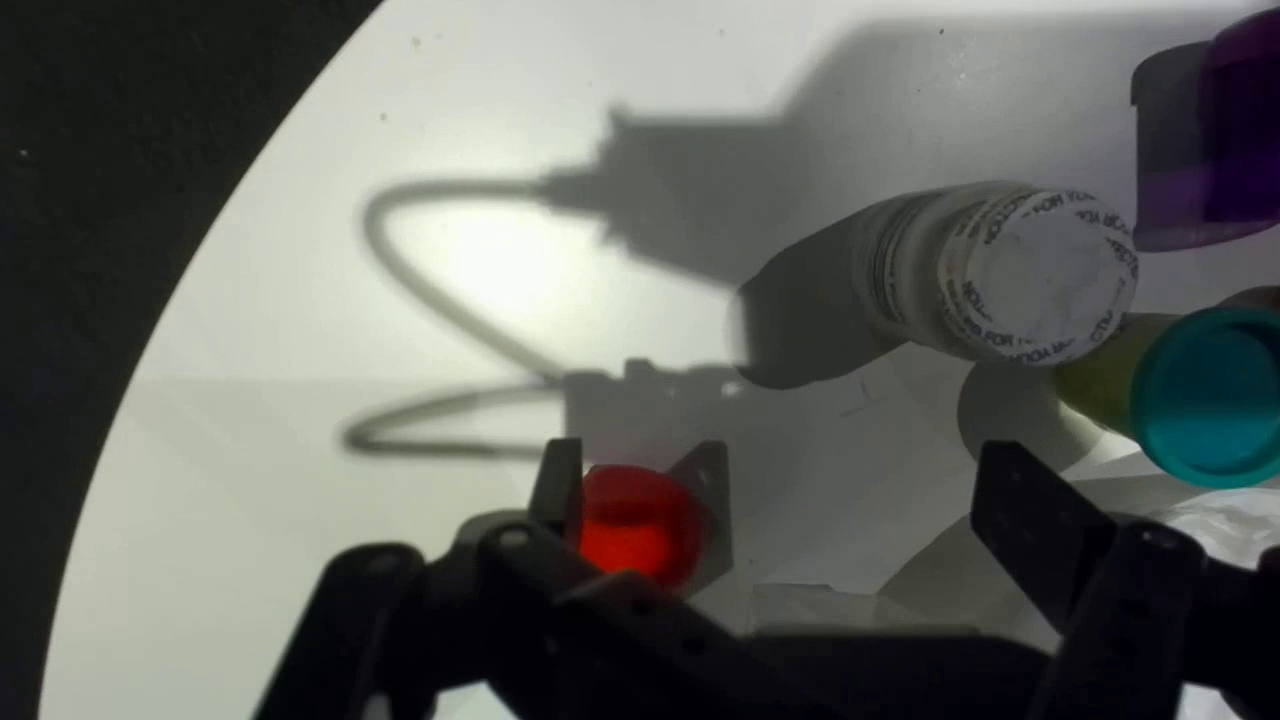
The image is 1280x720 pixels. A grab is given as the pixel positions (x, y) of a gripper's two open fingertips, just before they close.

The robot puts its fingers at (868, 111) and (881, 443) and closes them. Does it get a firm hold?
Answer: No

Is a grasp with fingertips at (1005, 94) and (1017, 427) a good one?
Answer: Yes

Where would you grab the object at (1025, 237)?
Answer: [[964, 396], [1002, 148]]

